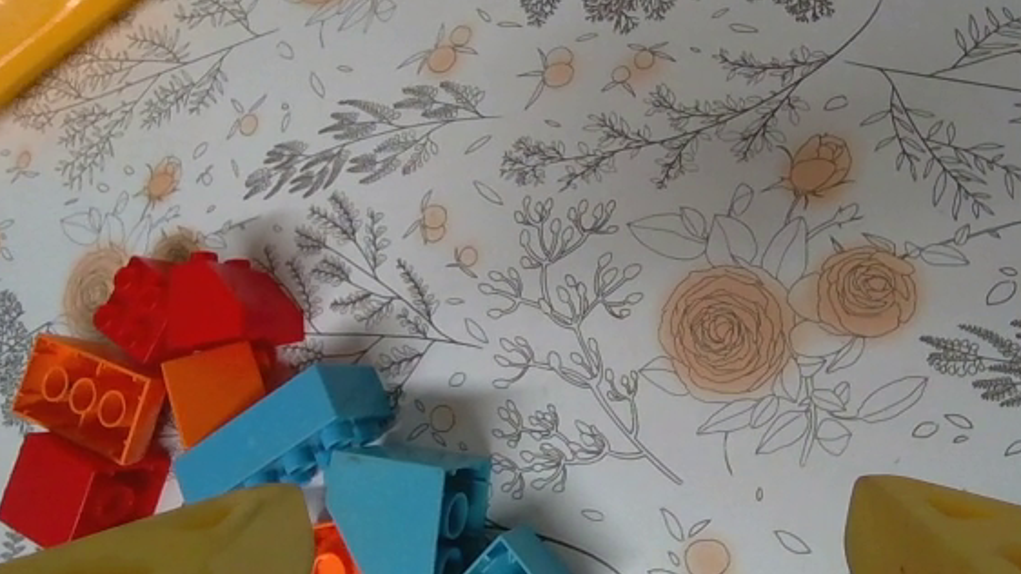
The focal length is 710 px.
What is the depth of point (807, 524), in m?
0.195
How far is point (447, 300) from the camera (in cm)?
24.3
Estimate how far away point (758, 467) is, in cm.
20.1
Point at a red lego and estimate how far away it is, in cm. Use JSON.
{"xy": [66, 493], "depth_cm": 24.2}
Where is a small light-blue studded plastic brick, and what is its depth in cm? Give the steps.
Location: (333, 407)
Edges: (184, 499), (378, 381)
Span in the image = sqrt((378 - 184)^2 + (499 - 381)^2) = 227 px
Real span: about 7.0 cm
Depth = focal length * real span / span in the image = 710 * 7.0 / 227 = 21.9 cm
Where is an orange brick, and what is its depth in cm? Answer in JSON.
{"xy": [211, 384], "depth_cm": 24.0}
